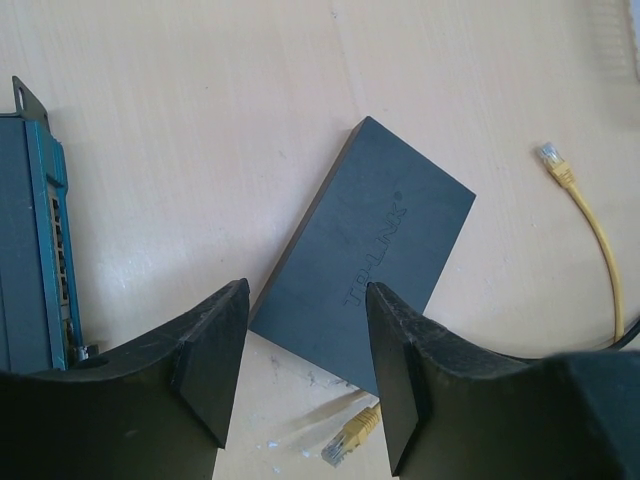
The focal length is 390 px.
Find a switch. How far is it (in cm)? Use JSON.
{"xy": [370, 250], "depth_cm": 24.9}
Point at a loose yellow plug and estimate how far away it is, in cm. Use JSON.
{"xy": [350, 440], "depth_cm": 22.9}
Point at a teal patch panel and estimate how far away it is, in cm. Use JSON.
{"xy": [39, 250], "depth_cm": 17.6}
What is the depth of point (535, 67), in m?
0.340
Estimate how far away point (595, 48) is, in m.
0.365
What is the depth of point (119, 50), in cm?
23.4
